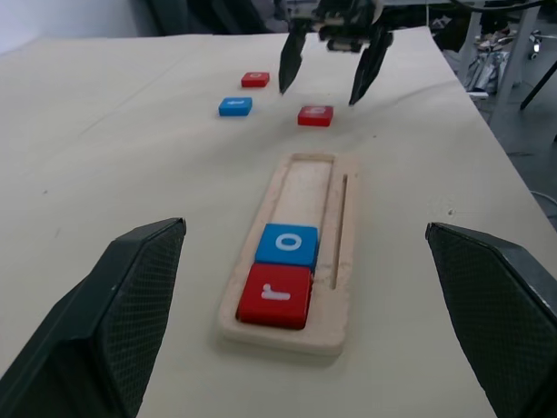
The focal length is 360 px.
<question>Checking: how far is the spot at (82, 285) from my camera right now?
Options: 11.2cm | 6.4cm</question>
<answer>6.4cm</answer>
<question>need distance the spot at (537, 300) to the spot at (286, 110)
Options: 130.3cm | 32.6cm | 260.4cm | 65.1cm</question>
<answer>32.6cm</answer>
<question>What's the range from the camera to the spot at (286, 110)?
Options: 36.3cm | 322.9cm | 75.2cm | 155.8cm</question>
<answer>36.3cm</answer>
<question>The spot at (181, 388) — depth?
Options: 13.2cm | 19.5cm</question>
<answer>13.2cm</answer>
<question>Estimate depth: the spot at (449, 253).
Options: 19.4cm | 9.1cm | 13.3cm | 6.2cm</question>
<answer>9.1cm</answer>
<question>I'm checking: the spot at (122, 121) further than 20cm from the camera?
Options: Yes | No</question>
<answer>Yes</answer>
